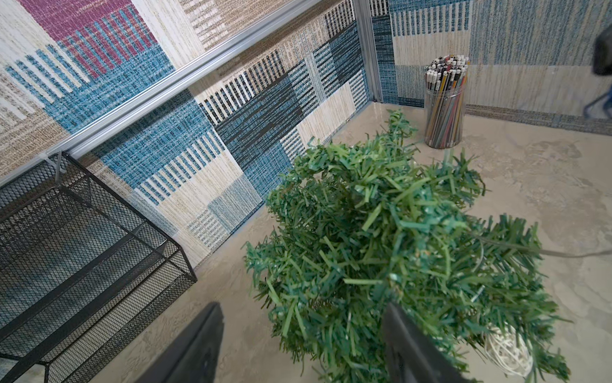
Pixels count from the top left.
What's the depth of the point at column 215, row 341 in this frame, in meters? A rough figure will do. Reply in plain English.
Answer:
The depth of the point at column 215, row 341 is 0.09 meters.
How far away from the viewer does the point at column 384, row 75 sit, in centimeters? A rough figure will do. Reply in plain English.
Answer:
The range from the camera to the point at column 384, row 75 is 84 centimeters.
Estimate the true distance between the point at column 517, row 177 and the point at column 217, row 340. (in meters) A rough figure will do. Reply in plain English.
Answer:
The actual distance between the point at column 517, row 177 and the point at column 217, row 340 is close to 0.61 meters.
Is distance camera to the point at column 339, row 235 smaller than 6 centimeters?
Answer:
No.
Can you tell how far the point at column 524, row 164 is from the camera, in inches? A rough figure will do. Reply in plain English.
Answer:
In this image, the depth of the point at column 524, row 164 is roughly 19 inches.
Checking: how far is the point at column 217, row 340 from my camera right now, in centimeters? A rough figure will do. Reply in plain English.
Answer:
Measured from the camera, the point at column 217, row 340 is 9 centimeters away.
